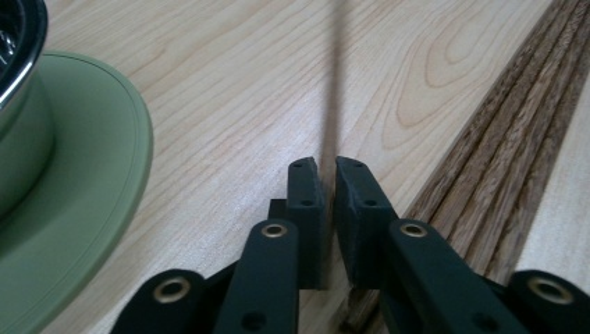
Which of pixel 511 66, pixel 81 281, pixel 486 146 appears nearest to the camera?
pixel 81 281

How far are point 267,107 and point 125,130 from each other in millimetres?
63

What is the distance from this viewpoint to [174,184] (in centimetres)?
12.0

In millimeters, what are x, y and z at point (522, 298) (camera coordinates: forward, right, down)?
(53, 40, 23)

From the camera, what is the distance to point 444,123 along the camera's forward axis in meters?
0.132

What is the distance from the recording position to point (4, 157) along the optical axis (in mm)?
93

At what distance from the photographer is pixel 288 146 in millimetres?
128

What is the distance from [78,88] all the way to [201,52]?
6.2 centimetres

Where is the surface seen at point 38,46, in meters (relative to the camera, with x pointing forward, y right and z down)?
(0.086, -0.074, -0.035)

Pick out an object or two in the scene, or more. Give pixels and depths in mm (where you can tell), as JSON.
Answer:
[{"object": "dark ribbed band", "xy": [501, 139]}, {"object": "table", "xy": [230, 84], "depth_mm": 149}, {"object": "stick", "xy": [333, 110], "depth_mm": 138}, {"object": "green saucer", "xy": [89, 202], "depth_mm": 112}]

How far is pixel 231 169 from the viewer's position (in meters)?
0.123

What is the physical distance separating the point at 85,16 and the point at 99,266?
165mm

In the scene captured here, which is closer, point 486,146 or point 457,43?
point 486,146

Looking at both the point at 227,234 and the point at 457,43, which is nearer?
the point at 227,234

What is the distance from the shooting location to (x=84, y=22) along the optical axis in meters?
0.182

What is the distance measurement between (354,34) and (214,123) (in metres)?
0.093

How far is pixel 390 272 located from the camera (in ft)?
0.237

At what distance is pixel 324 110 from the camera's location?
5.44 inches
